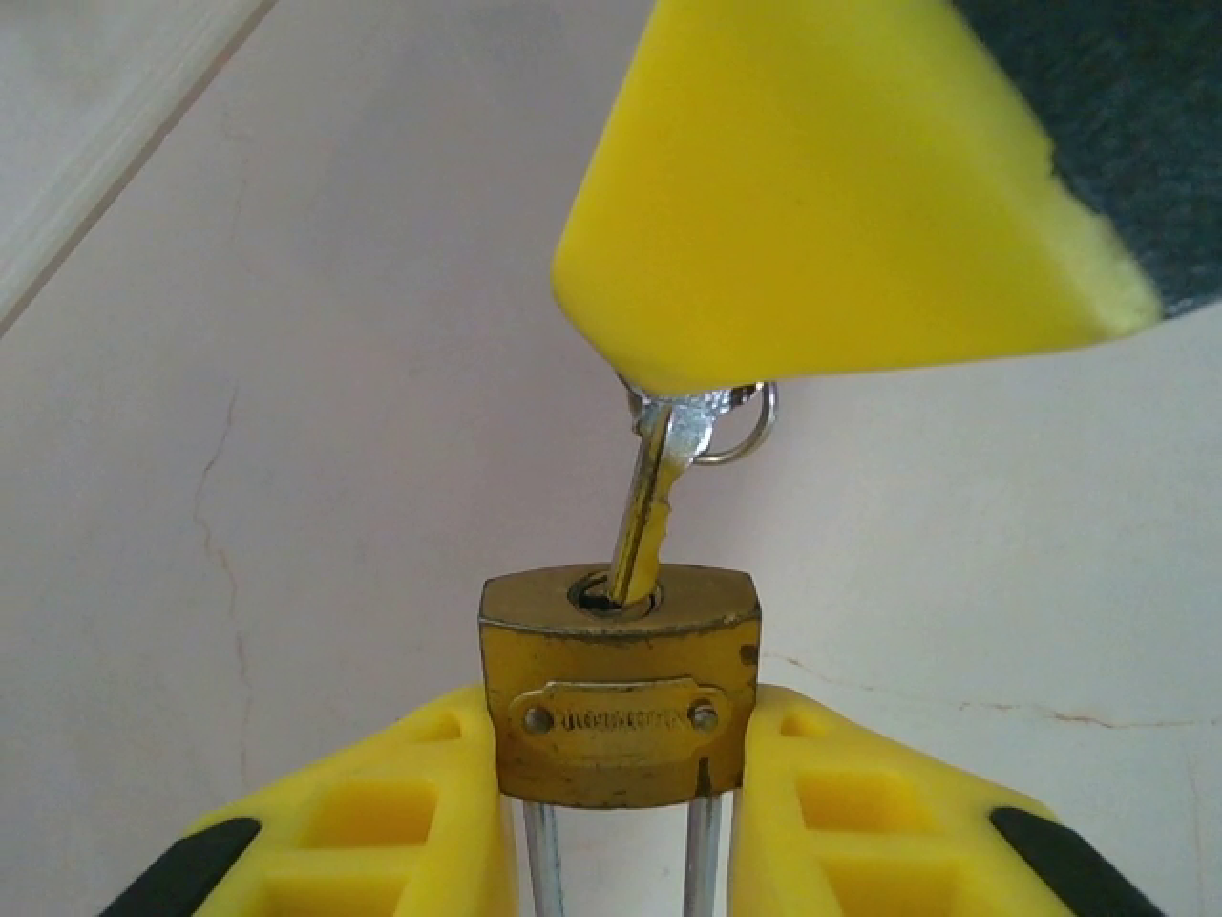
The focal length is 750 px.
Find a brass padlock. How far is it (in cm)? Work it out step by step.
Pixel: (621, 707)
Endpoints: (485, 686), (755, 686)
Span in the image = 755 - 485 = 270 px
Actual span ~ 2.9 cm
Depth = focal length * actual span / span in the image = 750 * 2.9 / 270 = 8.1 cm
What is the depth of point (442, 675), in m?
0.263
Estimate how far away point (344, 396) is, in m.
0.342
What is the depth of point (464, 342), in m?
0.335
